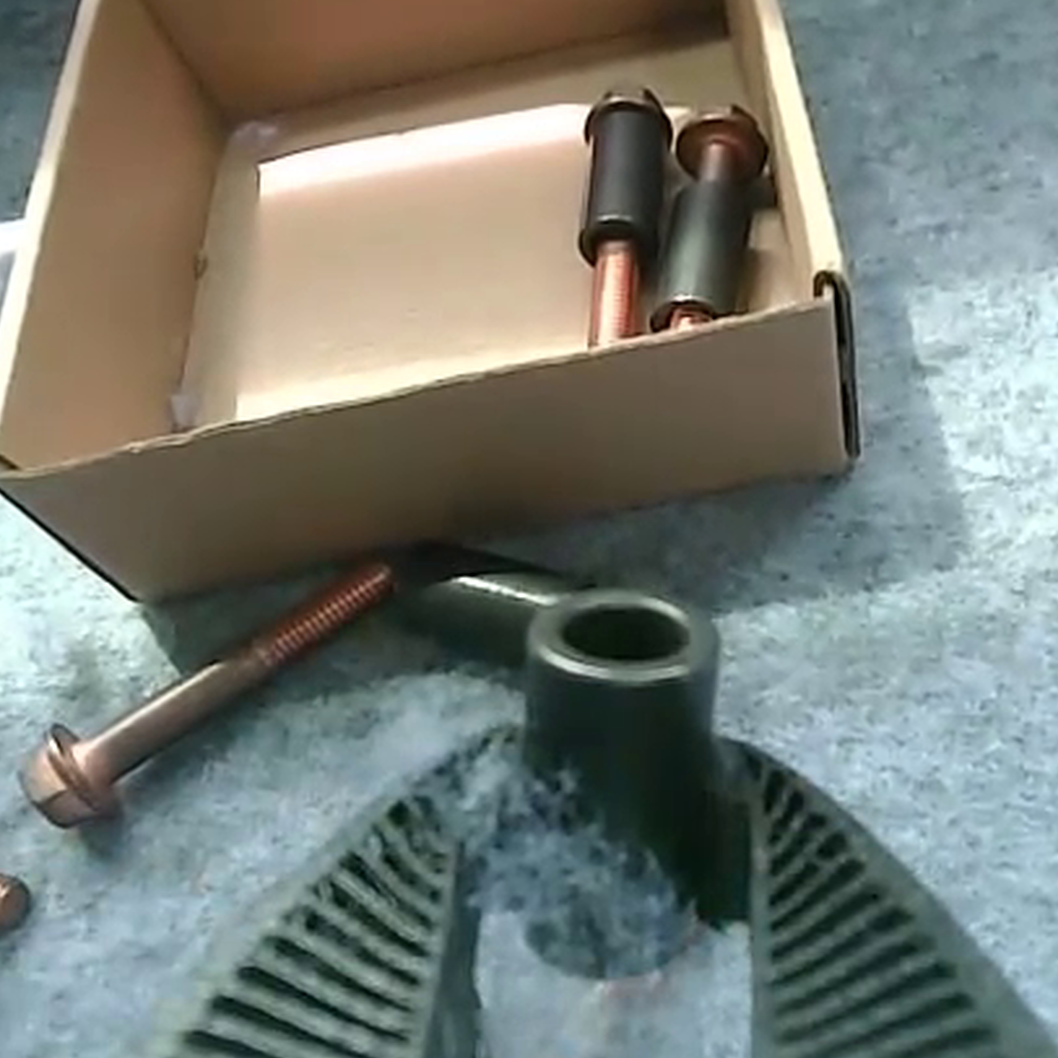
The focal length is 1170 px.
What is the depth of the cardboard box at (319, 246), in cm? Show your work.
Actual size ≈ 15.2 cm
Opposite edges: (11, 277), (826, 197)
Size in pixels = √((826 - 11)² + (277 - 197)²) = 819 px
Depth = focal length · actual size / size in pixels = 1170 · 15.2 / 819 = 21.7 cm
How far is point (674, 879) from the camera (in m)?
0.11
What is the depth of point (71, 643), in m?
0.24
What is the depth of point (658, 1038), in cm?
18.2
